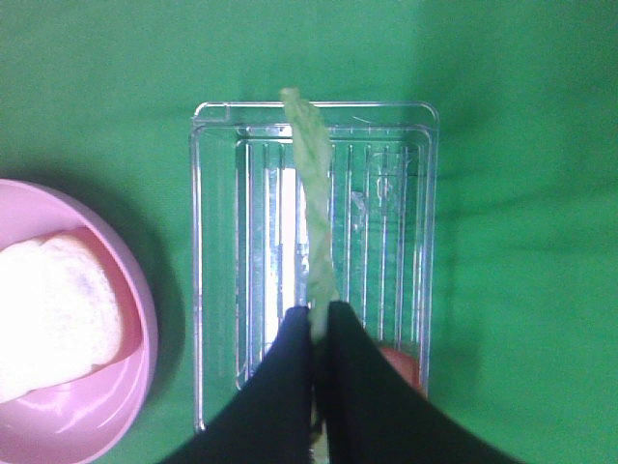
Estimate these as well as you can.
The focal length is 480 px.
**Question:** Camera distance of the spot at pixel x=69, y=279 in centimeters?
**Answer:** 32.1 cm

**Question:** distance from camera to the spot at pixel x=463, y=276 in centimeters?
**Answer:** 29.3 cm

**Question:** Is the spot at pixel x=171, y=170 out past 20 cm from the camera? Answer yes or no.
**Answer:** yes

